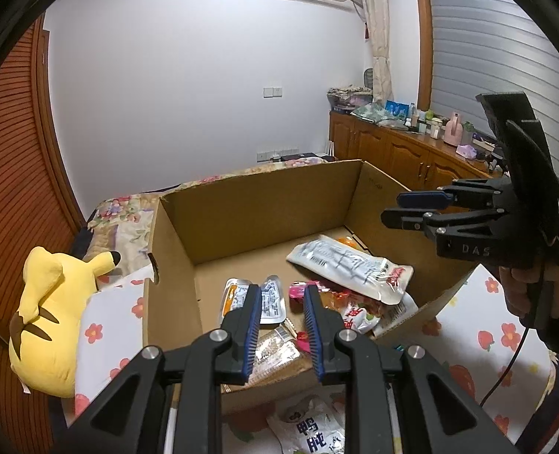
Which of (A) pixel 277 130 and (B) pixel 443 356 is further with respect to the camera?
(A) pixel 277 130

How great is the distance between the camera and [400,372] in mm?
59

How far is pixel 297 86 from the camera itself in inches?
69.68

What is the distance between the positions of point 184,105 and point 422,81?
76.30 inches

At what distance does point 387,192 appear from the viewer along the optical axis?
0.294 m

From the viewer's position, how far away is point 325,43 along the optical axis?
1577mm

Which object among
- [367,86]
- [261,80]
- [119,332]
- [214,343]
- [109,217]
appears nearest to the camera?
[214,343]

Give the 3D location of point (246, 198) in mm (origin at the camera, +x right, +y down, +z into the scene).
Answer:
(-44, -39, 303)

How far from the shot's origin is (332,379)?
0.063 meters

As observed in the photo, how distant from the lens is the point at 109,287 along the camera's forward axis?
1.795 feet

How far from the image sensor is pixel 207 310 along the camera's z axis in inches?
10.57

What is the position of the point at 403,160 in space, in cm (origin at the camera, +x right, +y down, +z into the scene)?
(86.1, -46.8, 136.8)

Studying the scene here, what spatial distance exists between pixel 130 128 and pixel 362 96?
1.998 meters

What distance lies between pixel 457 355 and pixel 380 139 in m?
1.666

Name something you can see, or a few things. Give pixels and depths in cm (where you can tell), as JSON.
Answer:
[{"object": "wooden cabinet", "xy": [400, 153], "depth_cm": 138.0}, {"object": "silver-and-orange pouch", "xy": [273, 302], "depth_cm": 26.2}, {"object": "open cardboard box", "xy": [256, 209], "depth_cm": 31.7}, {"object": "yellow plush toy", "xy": [48, 320]}, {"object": "clear wafer pack", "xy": [276, 348]}, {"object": "long white packet", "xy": [344, 263], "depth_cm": 28.8}]

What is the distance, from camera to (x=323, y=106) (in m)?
1.964

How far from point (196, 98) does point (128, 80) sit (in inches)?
24.27

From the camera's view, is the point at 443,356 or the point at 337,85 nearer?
the point at 443,356
